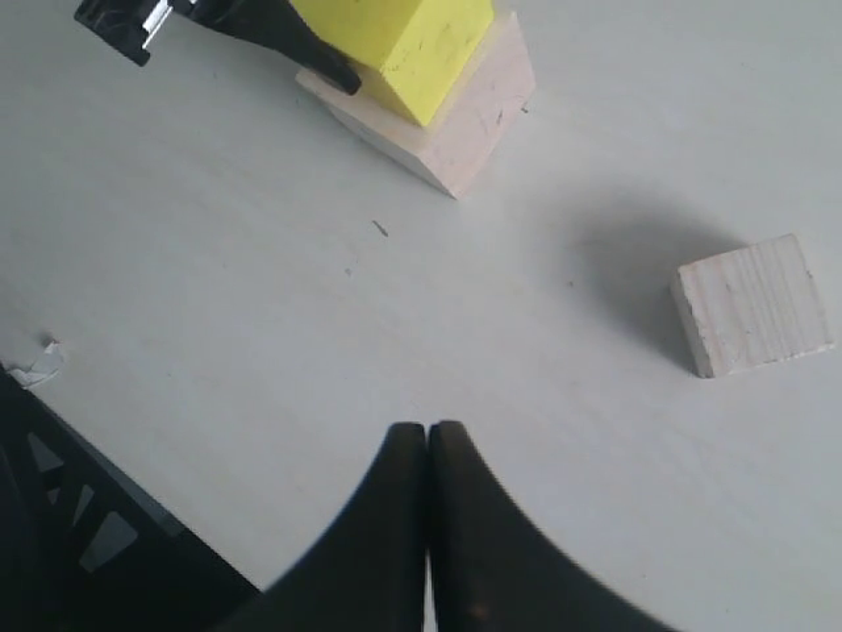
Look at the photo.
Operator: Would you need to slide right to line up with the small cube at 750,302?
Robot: Yes
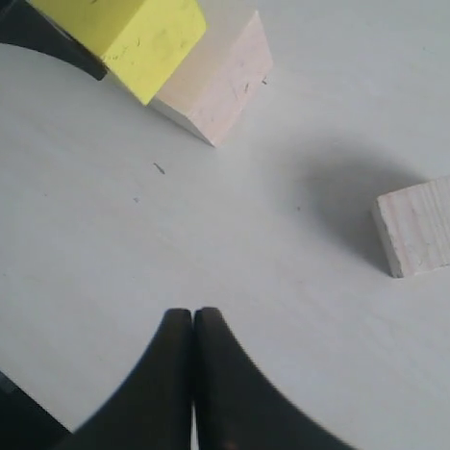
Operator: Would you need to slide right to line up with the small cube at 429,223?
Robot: Yes
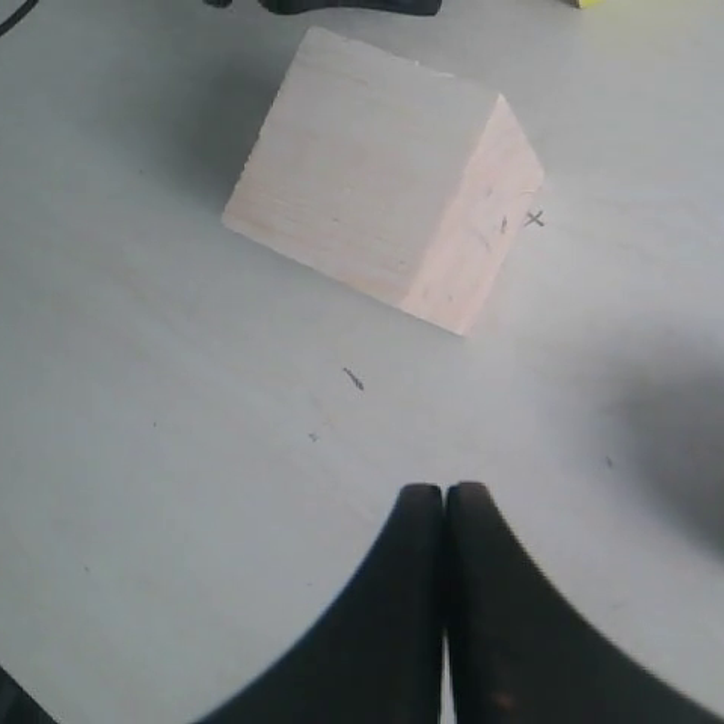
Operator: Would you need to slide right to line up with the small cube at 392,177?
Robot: No
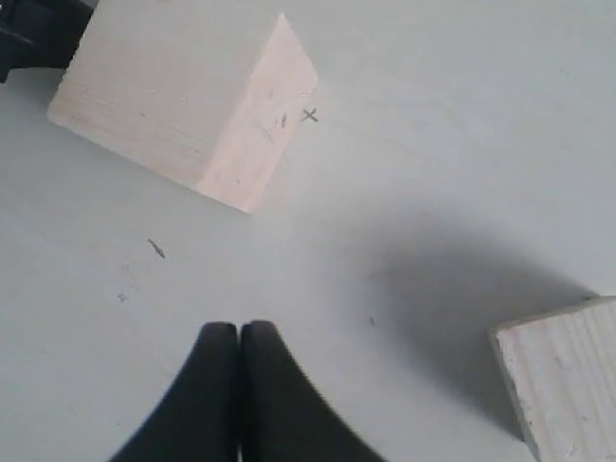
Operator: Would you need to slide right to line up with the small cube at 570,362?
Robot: Yes
